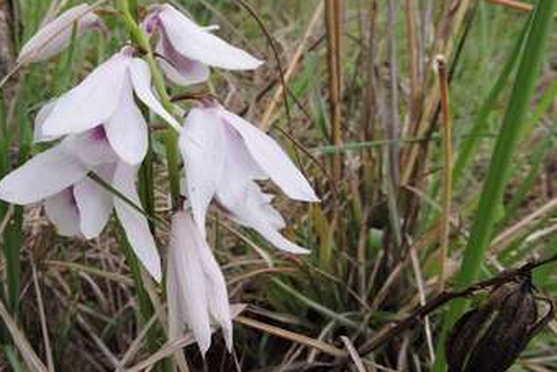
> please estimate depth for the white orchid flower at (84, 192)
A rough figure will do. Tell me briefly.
The white orchid flower at (84, 192) sits about 0.36m away.
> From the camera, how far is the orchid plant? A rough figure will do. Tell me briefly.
Roughly 0.33m from the viewpoint.
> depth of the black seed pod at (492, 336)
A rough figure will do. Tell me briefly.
It's about 0.37m away.
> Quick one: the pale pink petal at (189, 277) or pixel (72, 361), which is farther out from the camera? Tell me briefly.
Pixel (72, 361), by depth.
